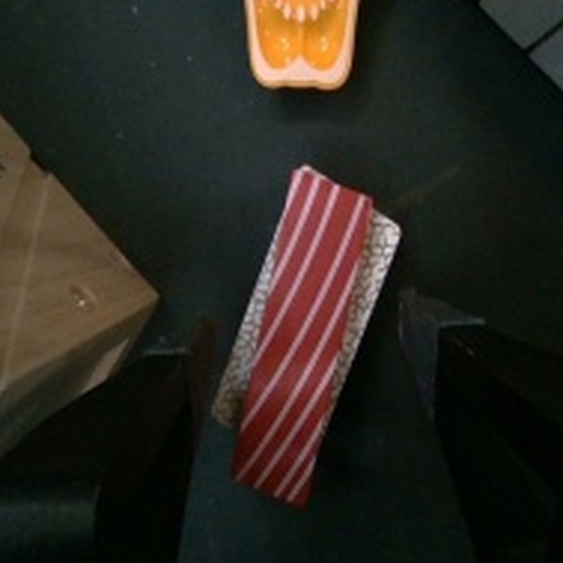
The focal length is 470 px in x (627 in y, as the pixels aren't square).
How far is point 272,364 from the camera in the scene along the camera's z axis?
133mm

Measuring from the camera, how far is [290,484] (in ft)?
0.444

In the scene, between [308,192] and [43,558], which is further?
[308,192]

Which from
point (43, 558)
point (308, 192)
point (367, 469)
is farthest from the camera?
point (367, 469)

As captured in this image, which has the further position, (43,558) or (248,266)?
(248,266)

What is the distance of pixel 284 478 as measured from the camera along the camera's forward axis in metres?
0.135

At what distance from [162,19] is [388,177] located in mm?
90

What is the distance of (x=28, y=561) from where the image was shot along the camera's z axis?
72 millimetres

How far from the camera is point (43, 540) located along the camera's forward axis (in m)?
0.071

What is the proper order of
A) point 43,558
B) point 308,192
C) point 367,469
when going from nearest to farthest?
point 43,558, point 308,192, point 367,469

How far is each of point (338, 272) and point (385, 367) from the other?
2.03 inches

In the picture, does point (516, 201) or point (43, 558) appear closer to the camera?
point (43, 558)

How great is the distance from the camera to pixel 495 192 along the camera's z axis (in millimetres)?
158

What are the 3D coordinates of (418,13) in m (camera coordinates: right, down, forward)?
(0.047, -0.069, 0.154)

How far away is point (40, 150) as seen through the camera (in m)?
0.171

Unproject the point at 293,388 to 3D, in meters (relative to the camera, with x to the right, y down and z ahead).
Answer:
(0.003, 0.023, 0.133)

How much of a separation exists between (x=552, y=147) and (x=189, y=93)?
0.417 ft

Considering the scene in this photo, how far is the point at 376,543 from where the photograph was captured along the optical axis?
0.176 metres

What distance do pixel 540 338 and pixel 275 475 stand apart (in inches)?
3.95

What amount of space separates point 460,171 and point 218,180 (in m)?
0.085

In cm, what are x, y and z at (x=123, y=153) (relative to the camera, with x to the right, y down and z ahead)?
(-5.7, -3.5, 16.8)

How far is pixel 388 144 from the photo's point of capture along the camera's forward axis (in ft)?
0.524

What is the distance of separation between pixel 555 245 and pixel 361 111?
7.6 cm
